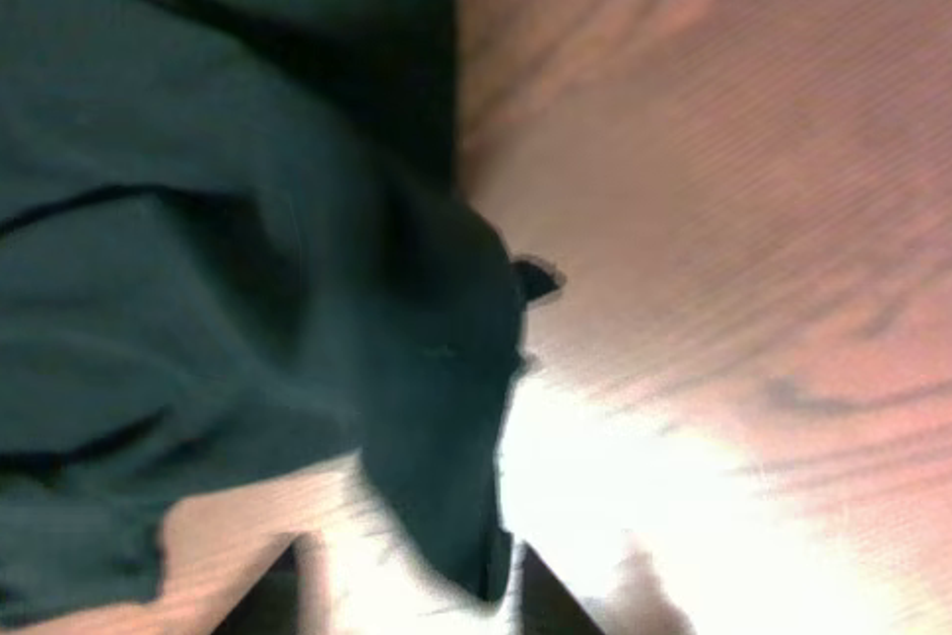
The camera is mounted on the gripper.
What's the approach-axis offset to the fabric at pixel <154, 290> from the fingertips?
The fabric at pixel <154, 290>: 10.8 inches.

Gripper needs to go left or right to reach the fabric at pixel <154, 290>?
Left, I think.

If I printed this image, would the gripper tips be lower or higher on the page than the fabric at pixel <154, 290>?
The gripper tips are lower in the image.

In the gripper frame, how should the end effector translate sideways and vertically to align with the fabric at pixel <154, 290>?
It's 5.8 inches to the left and 2.0 inches down.

